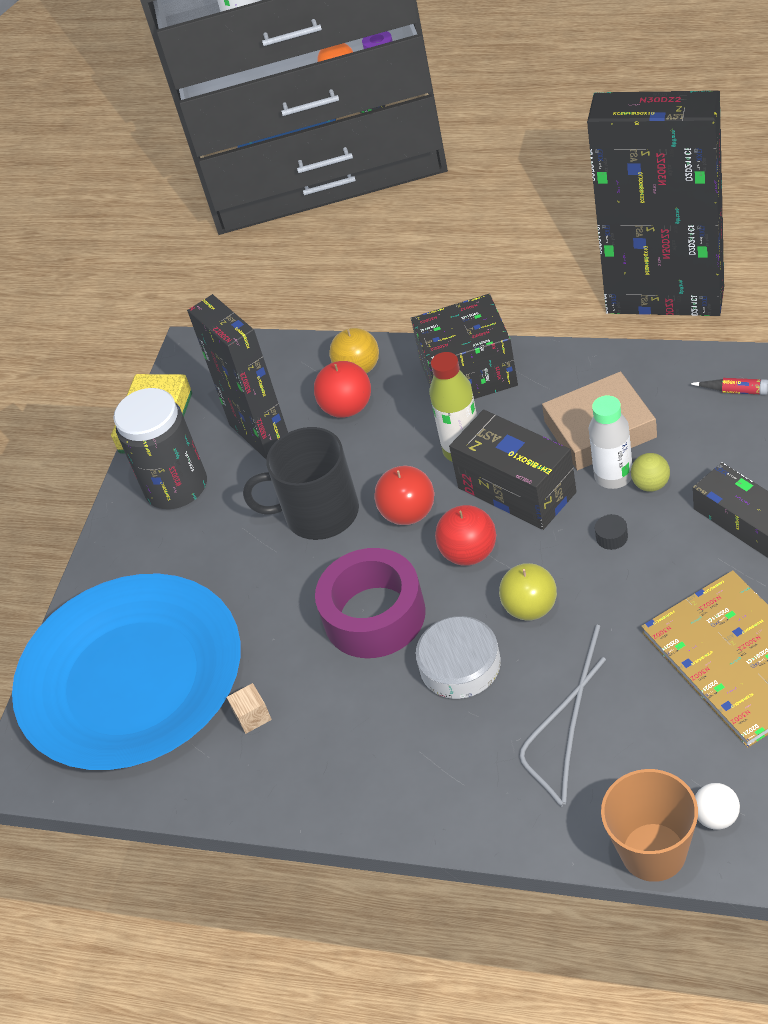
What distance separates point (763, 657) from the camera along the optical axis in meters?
1.580

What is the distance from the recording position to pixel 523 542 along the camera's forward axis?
1745mm

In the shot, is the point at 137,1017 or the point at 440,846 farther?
the point at 137,1017

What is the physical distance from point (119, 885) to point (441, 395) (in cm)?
122.7

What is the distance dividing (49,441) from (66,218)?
0.743m

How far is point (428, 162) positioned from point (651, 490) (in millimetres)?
2030

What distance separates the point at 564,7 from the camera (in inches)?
157.22

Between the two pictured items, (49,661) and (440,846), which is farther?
(49,661)

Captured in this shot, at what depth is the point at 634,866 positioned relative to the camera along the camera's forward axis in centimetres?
143.8

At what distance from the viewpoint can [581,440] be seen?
1.783 m

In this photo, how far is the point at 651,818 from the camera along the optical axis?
1.489 metres

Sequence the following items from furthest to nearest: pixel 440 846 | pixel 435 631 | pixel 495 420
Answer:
pixel 495 420
pixel 435 631
pixel 440 846

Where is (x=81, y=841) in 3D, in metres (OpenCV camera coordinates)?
(-0.509, 0.555, 2.668)

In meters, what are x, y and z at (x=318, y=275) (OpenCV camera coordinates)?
(-0.145, -0.522, 3.498)

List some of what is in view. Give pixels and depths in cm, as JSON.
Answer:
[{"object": "marker", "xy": [736, 385], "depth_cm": 181.7}, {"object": "jar", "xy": [160, 448], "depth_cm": 178.8}]

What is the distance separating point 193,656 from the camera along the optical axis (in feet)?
5.643

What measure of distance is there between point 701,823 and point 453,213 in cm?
229.4

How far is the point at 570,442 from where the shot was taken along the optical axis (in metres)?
1.784
